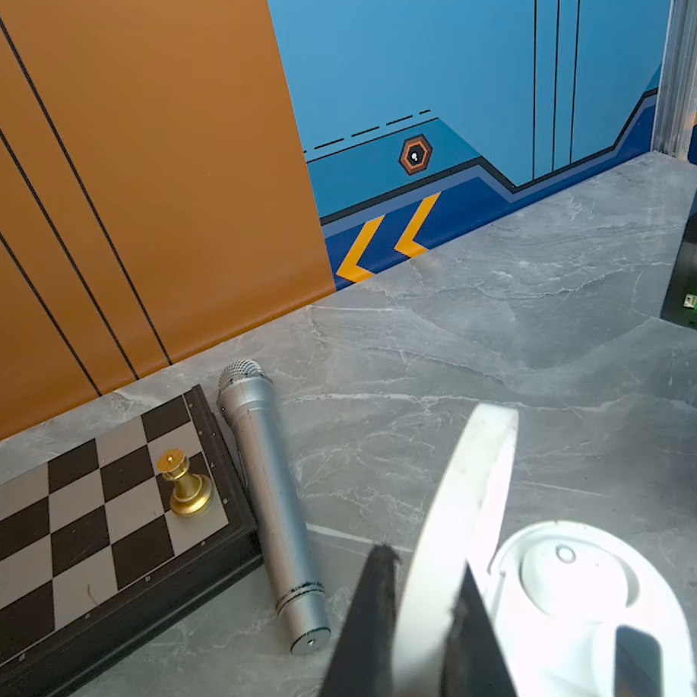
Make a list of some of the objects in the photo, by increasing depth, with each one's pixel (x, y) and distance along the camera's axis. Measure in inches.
1. gold chess piece: [191, 493]; 13.9 in
2. silver microphone: [246, 400]; 16.9 in

